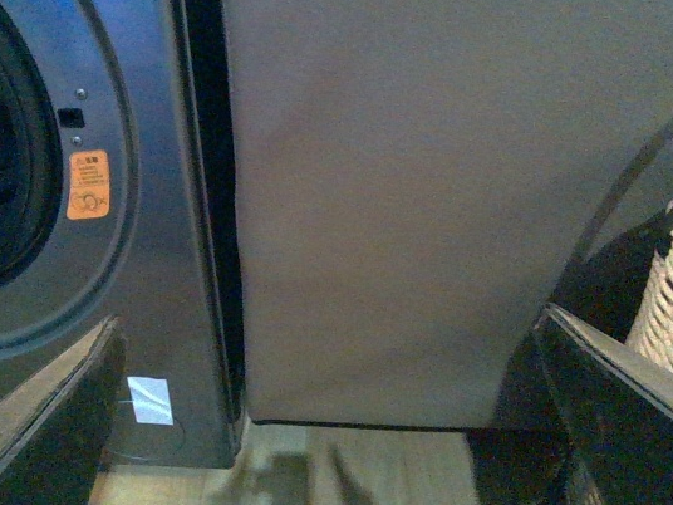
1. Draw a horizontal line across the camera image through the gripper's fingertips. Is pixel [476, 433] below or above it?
below
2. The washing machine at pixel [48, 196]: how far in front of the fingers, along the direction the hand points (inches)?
10.7
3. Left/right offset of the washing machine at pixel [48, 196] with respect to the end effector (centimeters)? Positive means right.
-19.2
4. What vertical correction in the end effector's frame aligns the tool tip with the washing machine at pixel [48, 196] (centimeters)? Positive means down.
11.9
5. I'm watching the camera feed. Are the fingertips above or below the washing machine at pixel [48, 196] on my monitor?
below
